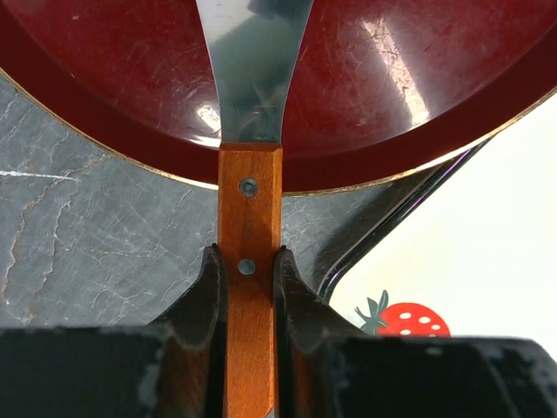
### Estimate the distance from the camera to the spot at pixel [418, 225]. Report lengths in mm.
roughly 202 mm

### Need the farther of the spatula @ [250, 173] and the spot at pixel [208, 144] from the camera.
the spot at pixel [208, 144]

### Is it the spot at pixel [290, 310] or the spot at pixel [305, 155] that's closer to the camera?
the spot at pixel [290, 310]

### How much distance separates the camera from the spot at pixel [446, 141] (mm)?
roughly 168 mm

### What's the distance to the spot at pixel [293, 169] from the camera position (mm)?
roughly 179 mm

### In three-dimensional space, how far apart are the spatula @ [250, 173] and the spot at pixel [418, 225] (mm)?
roughly 113 mm

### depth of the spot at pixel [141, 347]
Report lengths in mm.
roughly 32 mm

